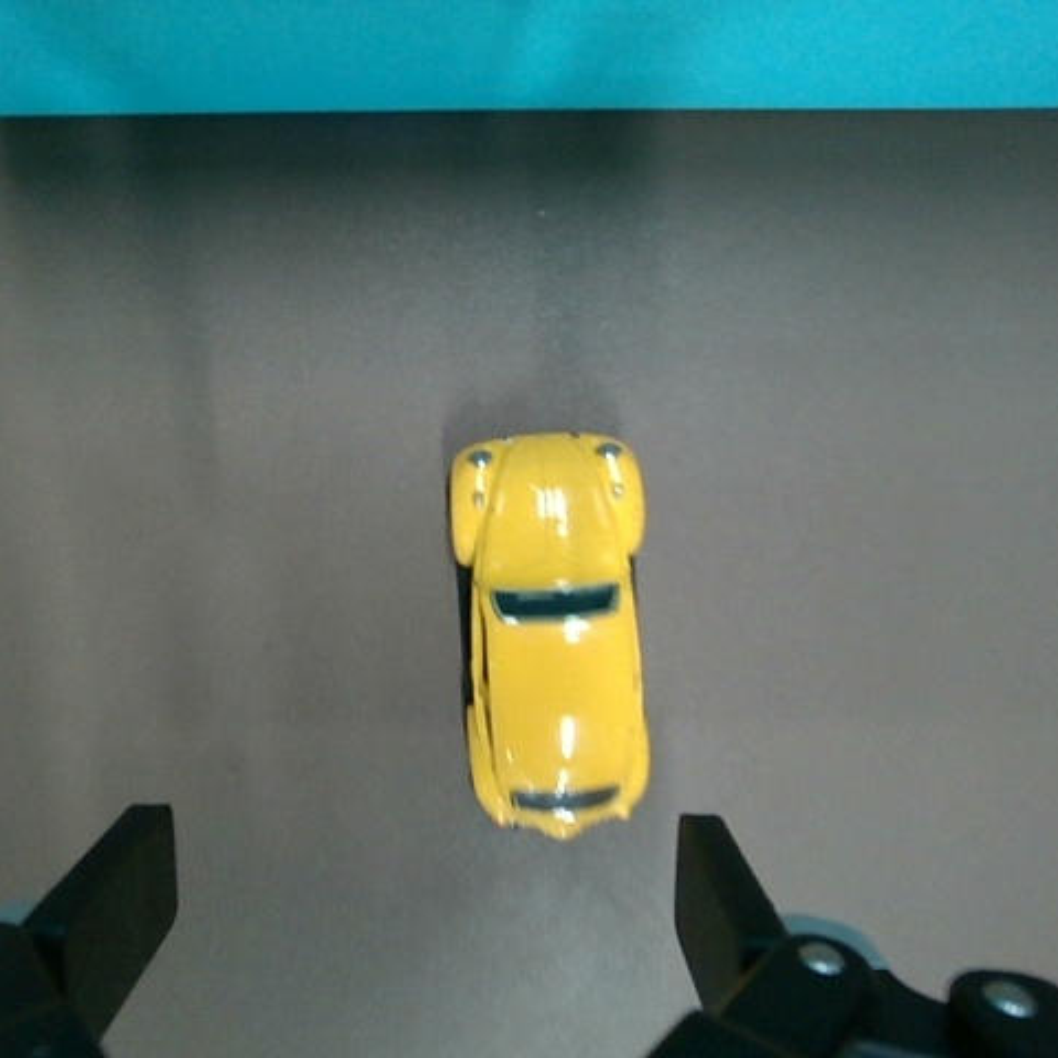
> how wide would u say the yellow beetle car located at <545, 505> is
About 4.0 cm.
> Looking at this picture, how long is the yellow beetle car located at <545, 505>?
About 9.9 cm.
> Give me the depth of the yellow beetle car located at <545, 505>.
About 19.9 cm.
